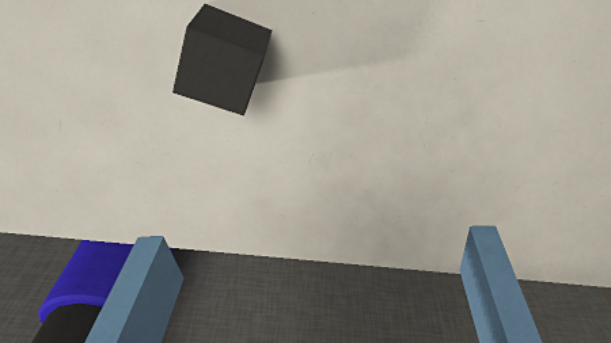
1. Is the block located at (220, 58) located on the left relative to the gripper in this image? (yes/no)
yes
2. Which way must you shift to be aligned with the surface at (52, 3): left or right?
left
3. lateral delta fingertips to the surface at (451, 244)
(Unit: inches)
right: 4.1in
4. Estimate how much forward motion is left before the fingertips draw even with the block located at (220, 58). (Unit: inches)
~4.5in
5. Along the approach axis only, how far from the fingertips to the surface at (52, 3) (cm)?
~15.0cm
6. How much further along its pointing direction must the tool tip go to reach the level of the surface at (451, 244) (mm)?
~154mm
